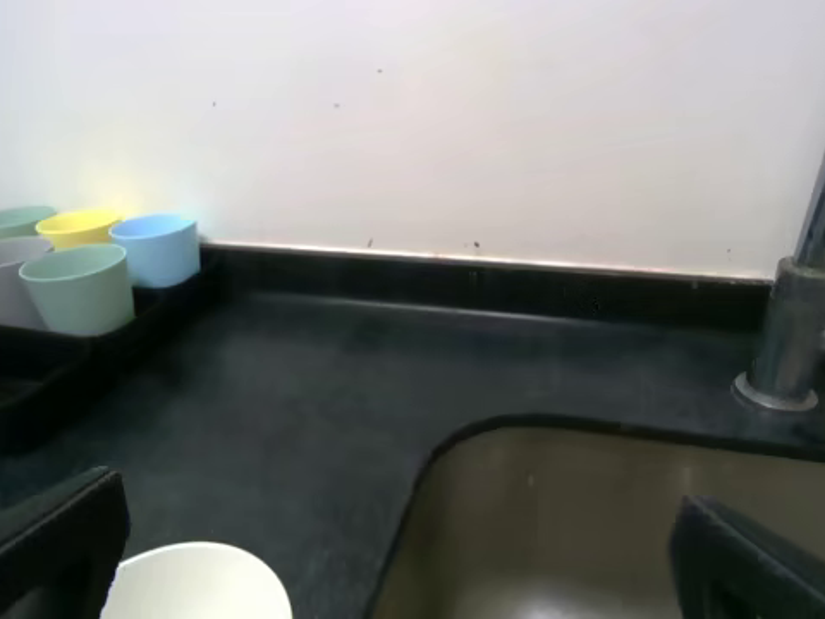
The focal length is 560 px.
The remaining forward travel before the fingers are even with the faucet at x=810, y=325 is 248 millimeters.
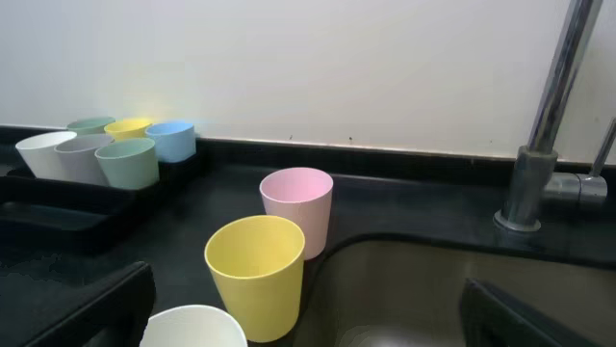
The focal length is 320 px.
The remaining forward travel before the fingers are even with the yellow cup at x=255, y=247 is 136 millimeters.
